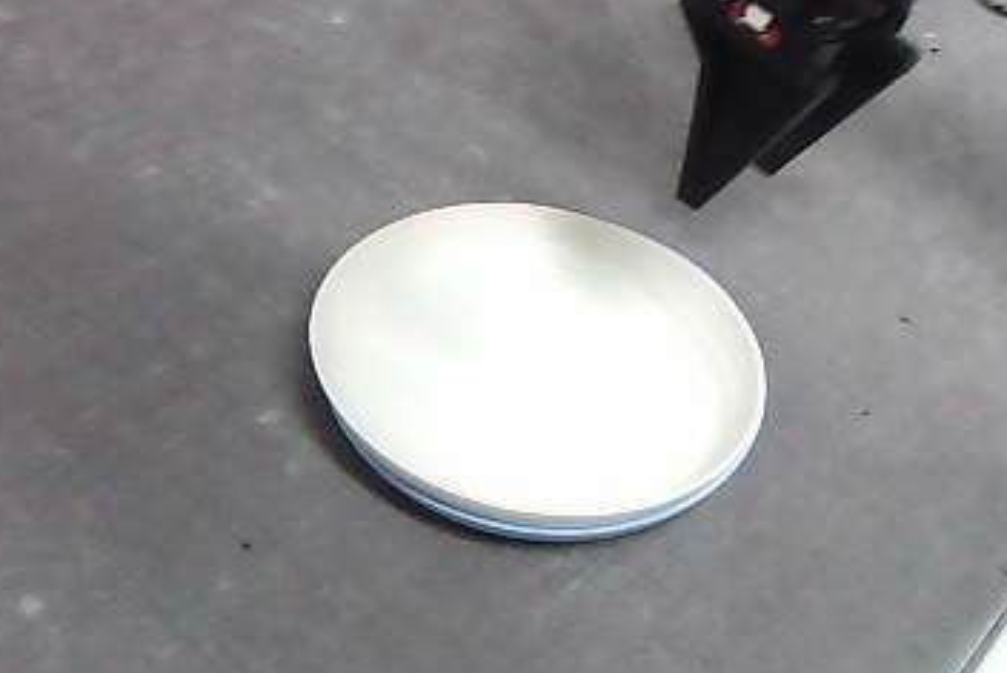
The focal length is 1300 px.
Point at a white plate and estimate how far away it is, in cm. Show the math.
Pixel: (536, 368)
Opposite edges: (316, 369), (762, 369)
Size in the image = 762 - 316 = 446 px
Actual size ≈ 20.0 cm
Distance from the camera = focal length × actual size / size in the image = 1300 × 20.0 / 446 = 58.3 cm
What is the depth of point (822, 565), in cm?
57.2
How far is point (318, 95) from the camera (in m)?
0.71
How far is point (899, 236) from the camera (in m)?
0.72
